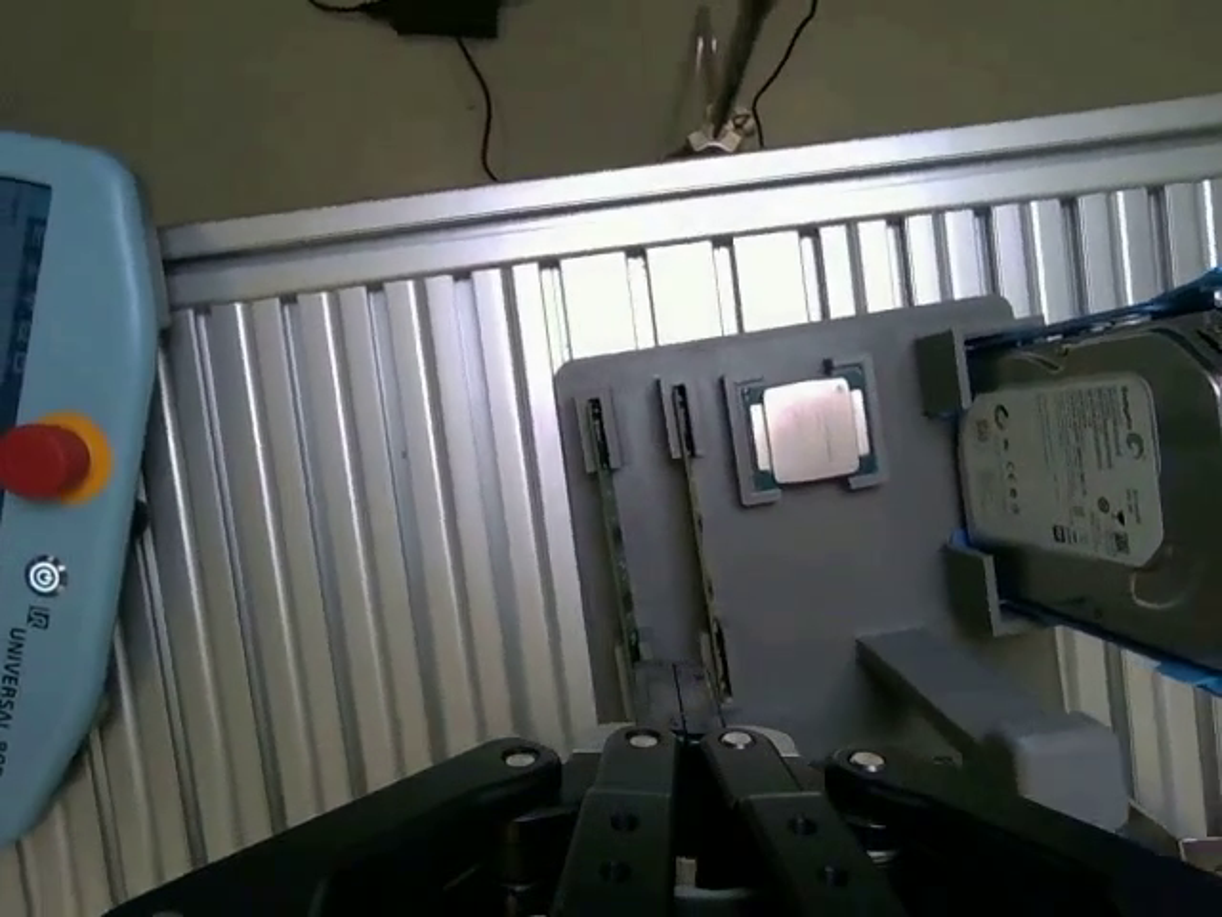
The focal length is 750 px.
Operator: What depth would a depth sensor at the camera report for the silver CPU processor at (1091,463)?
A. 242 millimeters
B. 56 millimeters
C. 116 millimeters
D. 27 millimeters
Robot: A
